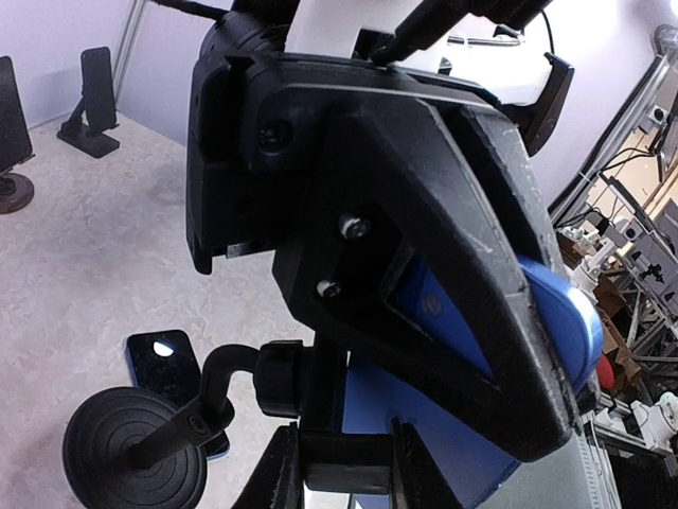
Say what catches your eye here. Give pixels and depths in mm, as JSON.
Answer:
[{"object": "stand", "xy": [95, 90], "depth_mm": 485}]

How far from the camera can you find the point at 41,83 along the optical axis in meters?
0.482

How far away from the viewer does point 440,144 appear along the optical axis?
7.0 cm

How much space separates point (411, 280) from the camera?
94mm

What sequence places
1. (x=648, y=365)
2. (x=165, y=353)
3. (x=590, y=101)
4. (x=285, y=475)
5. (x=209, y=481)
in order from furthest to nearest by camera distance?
1. (x=648, y=365)
2. (x=590, y=101)
3. (x=165, y=353)
4. (x=209, y=481)
5. (x=285, y=475)

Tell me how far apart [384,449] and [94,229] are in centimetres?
49.4

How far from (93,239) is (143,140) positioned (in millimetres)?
314

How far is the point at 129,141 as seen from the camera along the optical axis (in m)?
0.617

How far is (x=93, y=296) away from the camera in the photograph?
36.0 cm

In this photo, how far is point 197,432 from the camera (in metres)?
0.158

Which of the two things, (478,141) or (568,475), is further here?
(568,475)

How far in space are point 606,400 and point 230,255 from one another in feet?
3.135

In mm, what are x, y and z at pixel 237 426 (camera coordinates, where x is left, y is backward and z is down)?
(103, -341, 173)

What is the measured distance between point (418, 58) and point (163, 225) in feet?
1.621

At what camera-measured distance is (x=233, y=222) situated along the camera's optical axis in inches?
3.54

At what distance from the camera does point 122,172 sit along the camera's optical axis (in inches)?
21.35

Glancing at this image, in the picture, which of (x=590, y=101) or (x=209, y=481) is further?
(x=590, y=101)

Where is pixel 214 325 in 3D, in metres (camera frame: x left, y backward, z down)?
(0.149, -0.425, 0.083)
